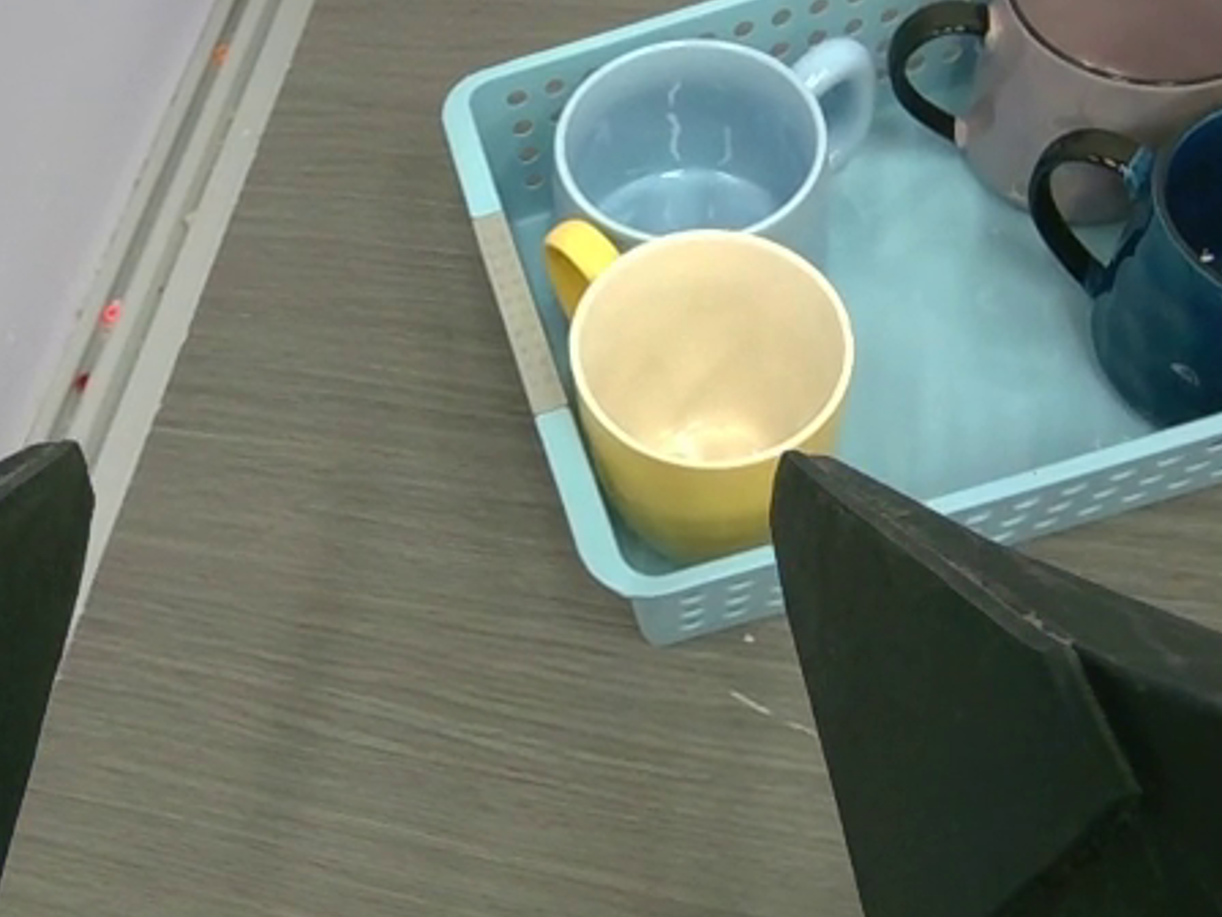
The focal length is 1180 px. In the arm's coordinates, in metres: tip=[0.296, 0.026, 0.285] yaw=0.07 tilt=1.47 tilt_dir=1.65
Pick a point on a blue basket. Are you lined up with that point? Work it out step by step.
Blue basket: at (530, 315)
Where the gripper would land, going straight down: (579, 864)
Offset right in the picture ≈ 0.001 m
Offset up in the picture ≈ 0.147 m
Picture right, in the arm's axes = (cos(yaw), sin(yaw)) = (cos(0.07), sin(0.07)) = (0.998, 0.070)
Picture up, in the arm's axes = (-sin(yaw), cos(yaw)) = (-0.070, 0.998)
Move = offset right × picture right + offset up × picture up = 0.001 × (0.998, 0.070) + 0.147 × (-0.070, 0.998) = (-0.009, 0.147) m
New position = tip + move = (0.296, 0.026) + (-0.009, 0.147) = (0.287, 0.173) m
Distance to move = √((-0.009)² + 0.147²) = 0.147 m
Lined up (within 0.02 m)? 0.147 ≥ 0.02, so no
